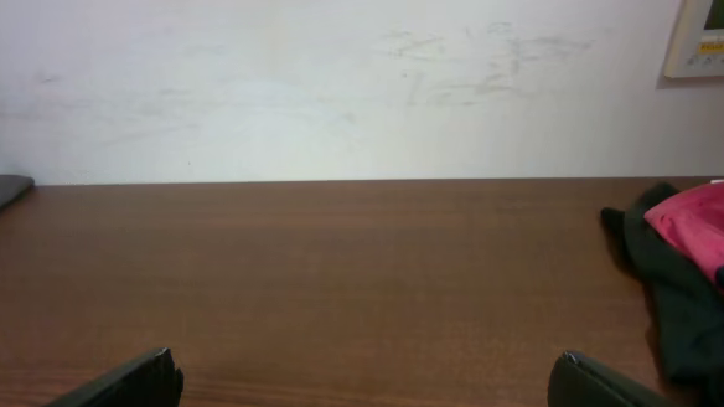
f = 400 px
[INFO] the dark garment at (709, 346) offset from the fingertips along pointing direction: 159 mm
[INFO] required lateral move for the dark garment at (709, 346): right
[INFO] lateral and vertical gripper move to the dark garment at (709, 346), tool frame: right by 254 mm, then down by 134 mm
